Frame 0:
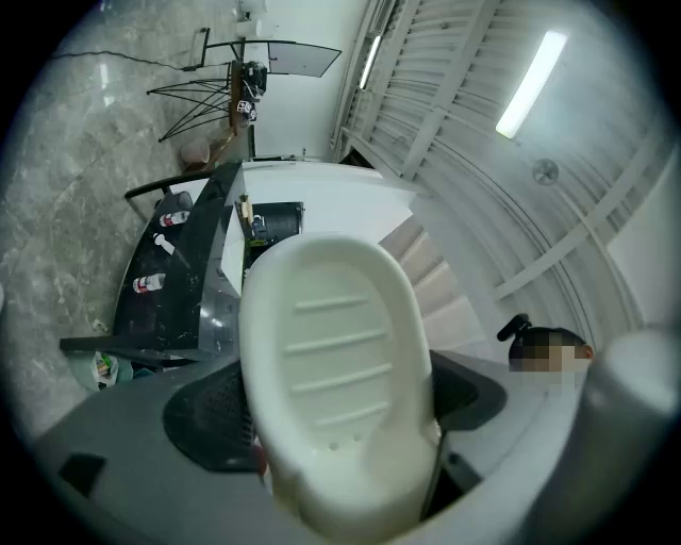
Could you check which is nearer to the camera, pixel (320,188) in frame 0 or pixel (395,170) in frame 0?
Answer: Pixel (320,188) in frame 0 sits closer.
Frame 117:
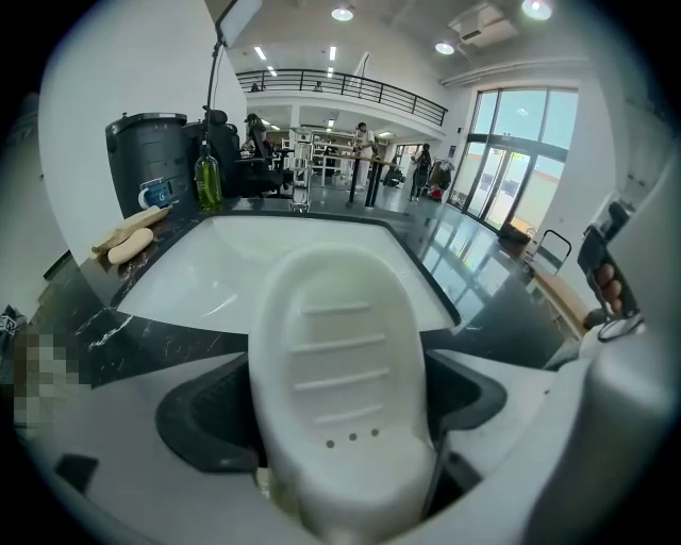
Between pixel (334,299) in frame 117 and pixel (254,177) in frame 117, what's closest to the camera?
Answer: That would be pixel (334,299) in frame 117.
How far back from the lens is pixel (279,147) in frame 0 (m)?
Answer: Roughly 3.8 m.
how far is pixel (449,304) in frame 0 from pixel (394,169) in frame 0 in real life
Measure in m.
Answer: 5.4 m or so.
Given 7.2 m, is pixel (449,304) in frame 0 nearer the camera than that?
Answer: yep
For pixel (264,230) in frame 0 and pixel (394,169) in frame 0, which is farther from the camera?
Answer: The farther one is pixel (394,169) in frame 0.
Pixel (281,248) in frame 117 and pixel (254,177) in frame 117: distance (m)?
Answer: About 1.4 m, straight-line.
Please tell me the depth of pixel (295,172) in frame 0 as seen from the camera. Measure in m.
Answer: Roughly 1.4 m from the viewpoint.
